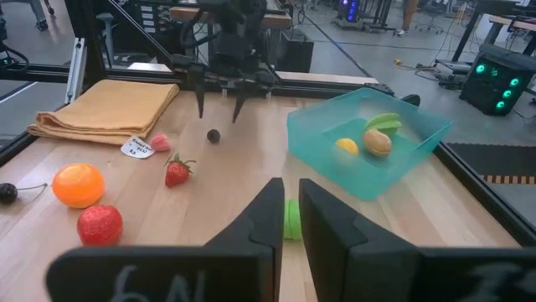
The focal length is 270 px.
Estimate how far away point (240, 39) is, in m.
0.466
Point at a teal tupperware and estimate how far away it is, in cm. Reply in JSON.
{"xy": [330, 121], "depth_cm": 55.1}
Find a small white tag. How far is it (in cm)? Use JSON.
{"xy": [136, 149], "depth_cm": 44.6}
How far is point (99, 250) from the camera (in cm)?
3.5
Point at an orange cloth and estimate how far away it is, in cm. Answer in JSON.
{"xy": [114, 112], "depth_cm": 50.9}
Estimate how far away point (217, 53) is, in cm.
45.6
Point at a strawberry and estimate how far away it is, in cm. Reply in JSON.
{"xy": [177, 173], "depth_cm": 38.2}
